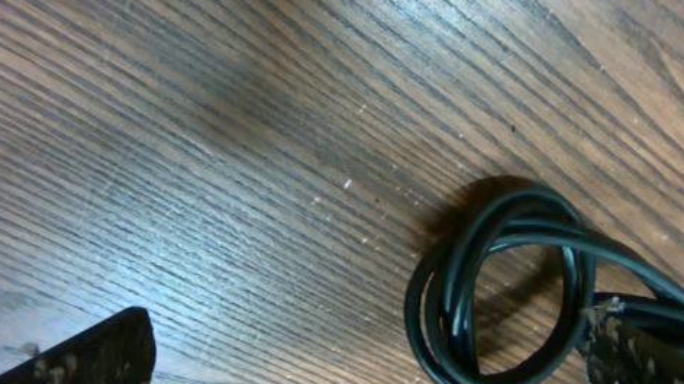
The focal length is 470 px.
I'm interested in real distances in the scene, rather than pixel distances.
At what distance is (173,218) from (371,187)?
2.30 inches

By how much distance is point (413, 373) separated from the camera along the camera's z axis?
6.70 inches

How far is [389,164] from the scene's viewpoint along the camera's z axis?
0.455 feet

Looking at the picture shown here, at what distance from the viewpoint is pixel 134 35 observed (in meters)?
0.121

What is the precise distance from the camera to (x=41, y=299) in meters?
0.149

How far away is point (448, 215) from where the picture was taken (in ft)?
0.480

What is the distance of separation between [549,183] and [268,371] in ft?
0.369

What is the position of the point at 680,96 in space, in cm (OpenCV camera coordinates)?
(10.5, -2.9, 13.6)

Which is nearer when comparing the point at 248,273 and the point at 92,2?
the point at 92,2

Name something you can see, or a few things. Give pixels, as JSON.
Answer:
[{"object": "cables", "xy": [529, 210]}]

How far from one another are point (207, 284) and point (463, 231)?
0.261ft

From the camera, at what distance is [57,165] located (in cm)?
13.3

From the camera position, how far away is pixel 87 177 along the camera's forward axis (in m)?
0.135

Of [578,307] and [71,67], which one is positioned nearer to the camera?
[71,67]

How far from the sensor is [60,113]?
12.8 centimetres

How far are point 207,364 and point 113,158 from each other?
0.074 metres

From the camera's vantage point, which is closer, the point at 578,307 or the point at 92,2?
the point at 92,2

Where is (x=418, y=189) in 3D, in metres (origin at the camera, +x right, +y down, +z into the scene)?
(0.023, -0.001, 0.142)
